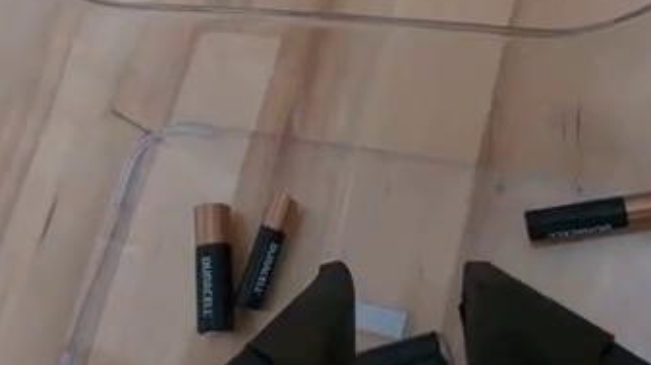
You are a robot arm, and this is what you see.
Would choosing the dark copper-ended battery near x=269, y=240 be an error if the request was for whichever of the dark copper-ended battery near x=269, y=240 and the black-and-copper battery near x=634, y=211 is further left in the image?
A) no
B) yes
A
To push the dark copper-ended battery near x=269, y=240 toward the black-and-copper battery near x=634, y=211, which side of the dark copper-ended battery near x=269, y=240 does my hand go on, left or right, from the camera's view?
A) left
B) right
A
